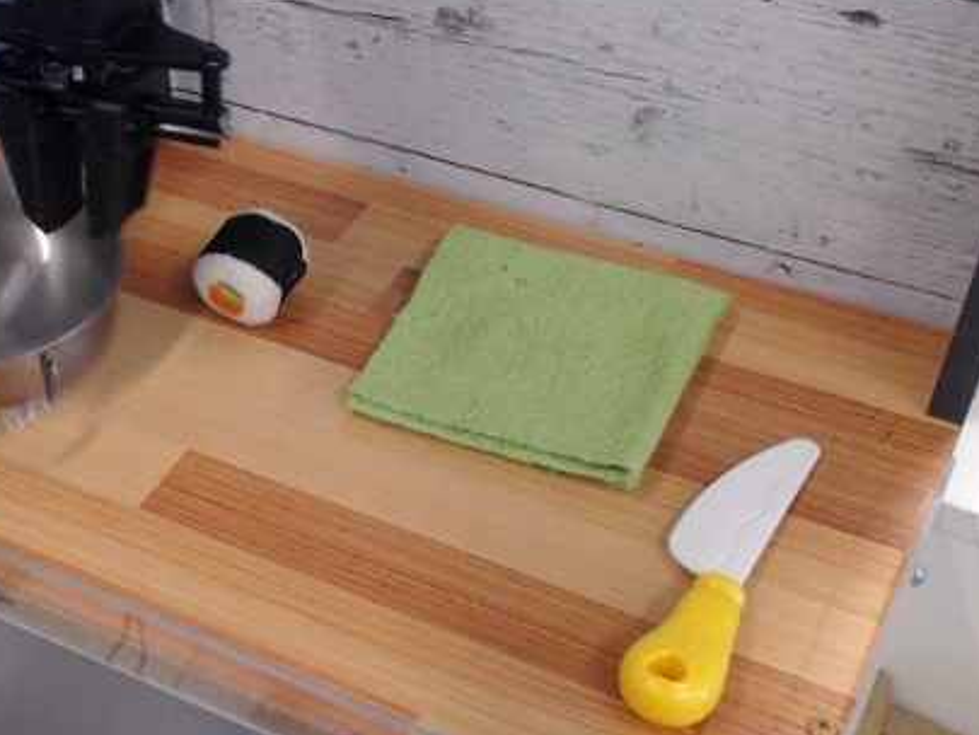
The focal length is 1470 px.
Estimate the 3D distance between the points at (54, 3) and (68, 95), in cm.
3.3
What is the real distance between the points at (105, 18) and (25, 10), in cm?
2.5
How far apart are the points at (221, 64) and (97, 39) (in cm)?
3.8
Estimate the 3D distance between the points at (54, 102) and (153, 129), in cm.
3.5
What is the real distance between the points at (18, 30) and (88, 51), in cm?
2.5
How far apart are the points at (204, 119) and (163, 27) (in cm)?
3.4
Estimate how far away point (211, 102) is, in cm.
45.6
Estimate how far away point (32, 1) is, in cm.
44.5
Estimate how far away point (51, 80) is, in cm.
47.3
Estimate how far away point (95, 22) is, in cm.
44.4
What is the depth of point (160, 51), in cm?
45.0
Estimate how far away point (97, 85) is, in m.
0.472
